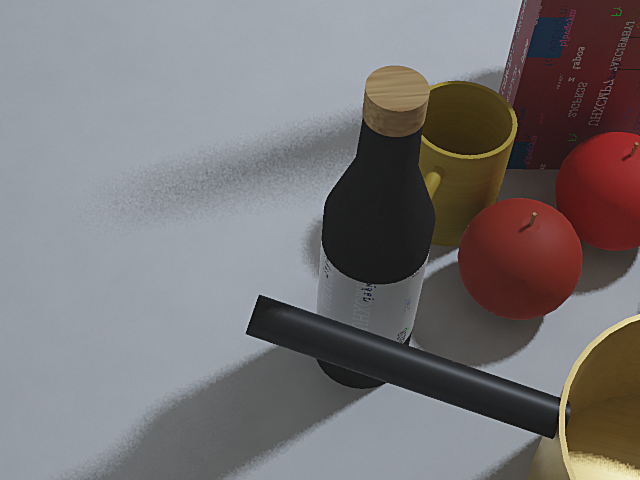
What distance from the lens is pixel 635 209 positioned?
0.648 meters

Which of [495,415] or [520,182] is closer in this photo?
[495,415]

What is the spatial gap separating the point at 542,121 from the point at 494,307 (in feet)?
0.496

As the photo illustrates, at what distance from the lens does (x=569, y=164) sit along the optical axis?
676mm

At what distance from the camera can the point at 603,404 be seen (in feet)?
2.050

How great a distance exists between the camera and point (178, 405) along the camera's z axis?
24.28 inches

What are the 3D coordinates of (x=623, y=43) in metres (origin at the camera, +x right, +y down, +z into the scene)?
(0.196, -0.127, 0.648)

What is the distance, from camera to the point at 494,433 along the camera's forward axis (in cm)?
61.4

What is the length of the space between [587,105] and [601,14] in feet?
0.265

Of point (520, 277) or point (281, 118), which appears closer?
point (520, 277)

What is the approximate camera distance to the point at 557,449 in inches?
20.23

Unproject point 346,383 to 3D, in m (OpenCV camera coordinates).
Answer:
(0.017, 0.089, 0.627)

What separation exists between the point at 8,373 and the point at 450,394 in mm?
282

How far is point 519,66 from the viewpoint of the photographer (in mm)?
673

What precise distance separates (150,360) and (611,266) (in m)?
0.320

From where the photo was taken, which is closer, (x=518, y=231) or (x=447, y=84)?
(x=518, y=231)

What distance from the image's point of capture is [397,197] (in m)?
0.500
